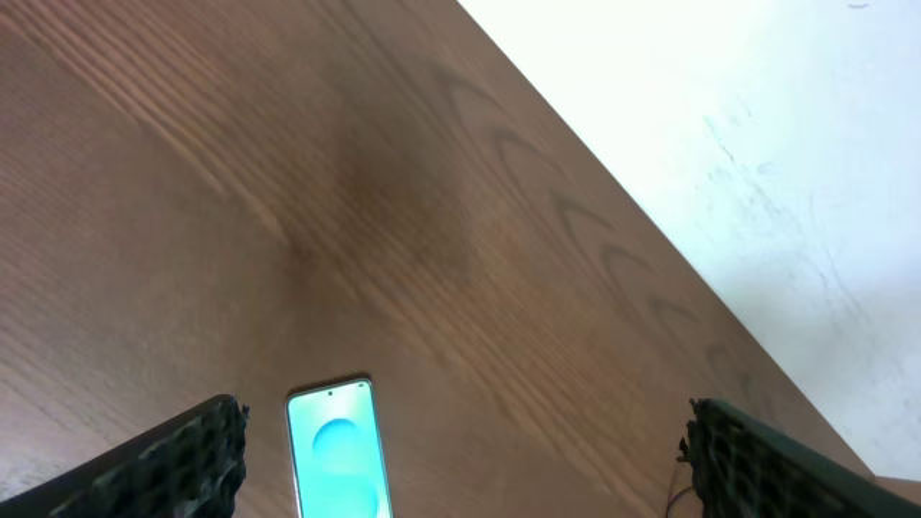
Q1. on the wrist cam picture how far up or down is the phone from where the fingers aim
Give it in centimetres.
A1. 22.4 centimetres down

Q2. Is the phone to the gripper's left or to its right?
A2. Left

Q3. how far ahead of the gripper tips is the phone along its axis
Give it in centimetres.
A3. 19.0 centimetres

